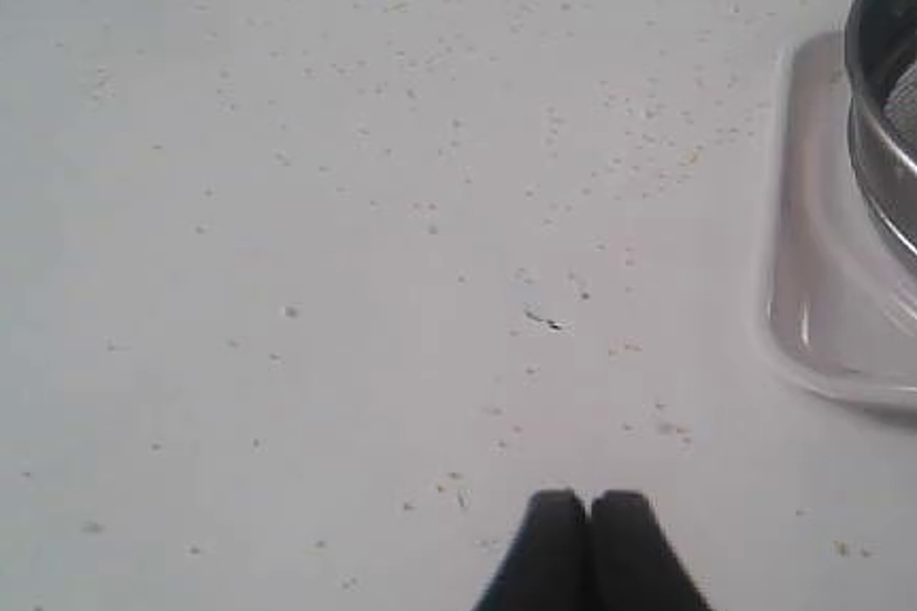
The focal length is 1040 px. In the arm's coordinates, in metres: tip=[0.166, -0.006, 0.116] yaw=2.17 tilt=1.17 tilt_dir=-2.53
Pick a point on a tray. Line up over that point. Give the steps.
Tray: pixel (830, 305)
Going straight down, the gripper lands: below the image
Error right in the image: about 0.074 m
Error up in the image: about 0.166 m
Image right, in the arm's axes = (cos(yaw), sin(yaw)) = (cos(2.17), sin(2.17)) = (-0.564, 0.826)
Image up, in the arm's axes = (-sin(yaw), cos(yaw)) = (-0.826, -0.564)
Move = error right * image right + error up * image up = 0.074 * (-0.564, 0.826) + 0.166 * (-0.826, -0.564) = (-0.179, -0.033) m
New position = tip + move = (0.166, -0.006) + (-0.179, -0.033) = (-0.013, -0.039) m
Length of the move = sqrt((-0.179)^2 + (-0.033)^2) = 0.182 m
Lined up already (within 0.02 m)? 0.182 >= 0.02, so no
